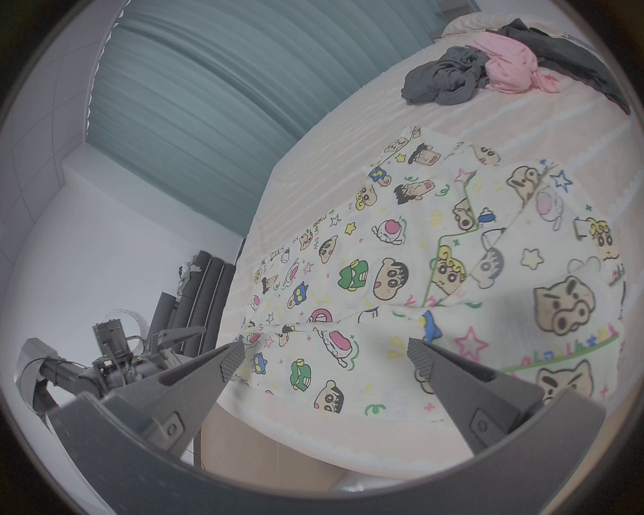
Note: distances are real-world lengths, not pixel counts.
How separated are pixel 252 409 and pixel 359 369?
9.70 inches

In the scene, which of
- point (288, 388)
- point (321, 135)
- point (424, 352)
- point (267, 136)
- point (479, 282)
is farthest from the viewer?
point (267, 136)

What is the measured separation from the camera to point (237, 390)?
29.6 cm

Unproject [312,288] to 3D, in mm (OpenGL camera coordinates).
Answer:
(-16, -51, -282)

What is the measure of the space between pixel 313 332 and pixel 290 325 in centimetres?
5.2

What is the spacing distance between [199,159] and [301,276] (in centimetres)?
196.8

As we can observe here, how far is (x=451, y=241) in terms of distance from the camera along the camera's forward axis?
0.155 metres

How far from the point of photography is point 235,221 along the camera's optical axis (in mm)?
2200

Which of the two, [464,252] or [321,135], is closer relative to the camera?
[464,252]

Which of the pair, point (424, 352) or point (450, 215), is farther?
point (450, 215)

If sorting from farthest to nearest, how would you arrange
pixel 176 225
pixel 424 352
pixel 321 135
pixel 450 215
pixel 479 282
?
pixel 176 225 → pixel 321 135 → pixel 450 215 → pixel 479 282 → pixel 424 352

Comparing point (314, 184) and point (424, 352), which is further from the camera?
point (314, 184)

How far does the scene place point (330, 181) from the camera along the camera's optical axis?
0.424 metres

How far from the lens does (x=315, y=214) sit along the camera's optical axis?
396mm

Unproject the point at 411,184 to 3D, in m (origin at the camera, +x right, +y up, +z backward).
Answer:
(0.132, 0.108, -0.226)

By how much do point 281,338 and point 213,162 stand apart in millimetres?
1960

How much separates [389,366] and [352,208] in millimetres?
253

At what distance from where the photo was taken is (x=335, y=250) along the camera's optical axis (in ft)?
0.936

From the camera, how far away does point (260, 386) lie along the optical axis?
251 mm

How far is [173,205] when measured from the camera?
1684 millimetres

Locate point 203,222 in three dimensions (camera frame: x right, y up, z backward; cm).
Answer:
(-155.8, 46.0, -198.9)

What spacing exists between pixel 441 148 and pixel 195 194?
7.855ft

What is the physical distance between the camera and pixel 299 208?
484 mm
